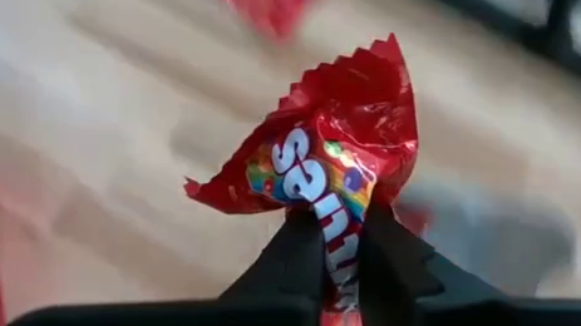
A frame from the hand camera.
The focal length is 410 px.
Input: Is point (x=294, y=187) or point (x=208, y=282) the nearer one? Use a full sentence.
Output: Of point (x=294, y=187) and point (x=208, y=282), the one in front from the camera's view is point (x=294, y=187).
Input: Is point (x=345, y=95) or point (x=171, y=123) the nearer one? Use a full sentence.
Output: Of point (x=345, y=95) and point (x=171, y=123), the one in front from the camera's view is point (x=345, y=95).
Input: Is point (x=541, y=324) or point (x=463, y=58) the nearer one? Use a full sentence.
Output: Of point (x=541, y=324) and point (x=463, y=58), the one in front from the camera's view is point (x=541, y=324).
